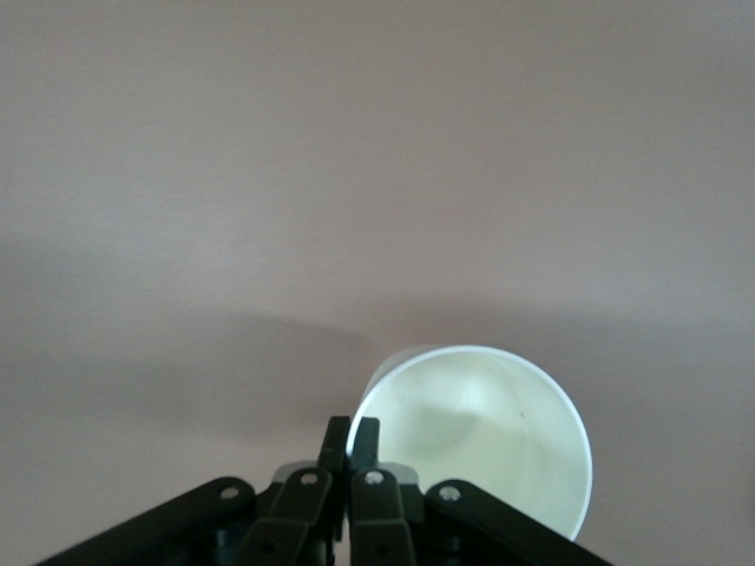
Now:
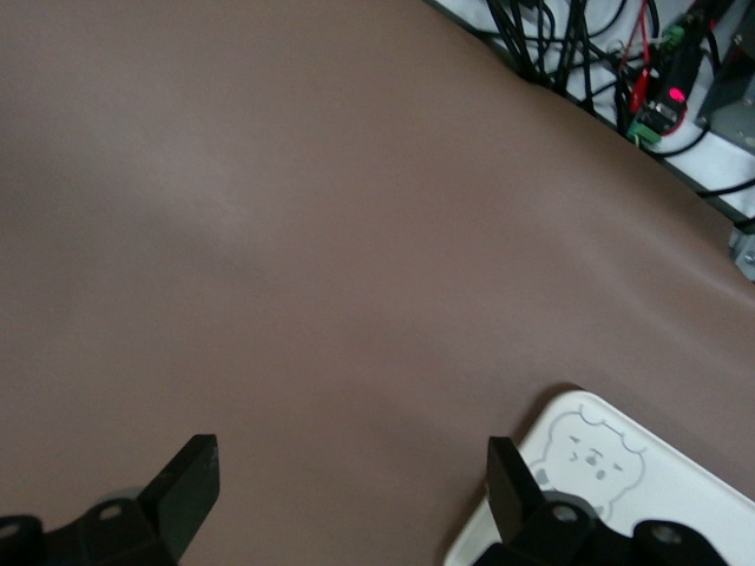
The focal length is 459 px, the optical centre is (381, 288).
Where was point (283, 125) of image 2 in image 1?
[362, 48]
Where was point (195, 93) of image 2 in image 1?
[236, 53]
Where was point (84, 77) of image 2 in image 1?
[90, 90]
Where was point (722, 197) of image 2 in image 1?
out of view
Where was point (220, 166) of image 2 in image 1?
[305, 133]
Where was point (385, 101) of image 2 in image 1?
out of view
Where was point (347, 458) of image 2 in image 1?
[611, 435]
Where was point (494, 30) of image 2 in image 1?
out of view
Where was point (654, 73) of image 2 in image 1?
out of view
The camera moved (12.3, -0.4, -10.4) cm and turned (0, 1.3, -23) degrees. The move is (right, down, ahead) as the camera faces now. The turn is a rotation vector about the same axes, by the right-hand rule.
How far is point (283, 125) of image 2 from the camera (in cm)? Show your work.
In image 1: (362, 48)
Lens distortion: small
Without the rotation = (362, 48) rotated by (0, -1.3, 23) degrees = (447, 58)
Shift in x = 447 - 283 = 164 px
Pixels from centre = 447 - 381 = 66 px
Depth = (focal length · move right - pixels from centre · move ahead) / shift = (459 · 12.3 - 66 · (-10.4)) / 164 = (5645.7 - (-686.4)) / 164 = 6332.1 / 164 = 38.6 cm
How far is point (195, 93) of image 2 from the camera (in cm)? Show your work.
In image 1: (236, 53)
Lens distortion: small
Without the rotation = (236, 53) rotated by (0, -1.3, 23) degrees = (329, 12)
Shift in x = 329 - 195 = 134 px
Pixels from centre = 329 - 381 = -52 px
Depth = (focal length · move right - pixels from centre · move ahead) / shift = (459 · 12.3 - (-52) · (-10.4)) / 134 = (5645.7 - 540.8) / 134 = 5104.9 / 134 = 38.1 cm
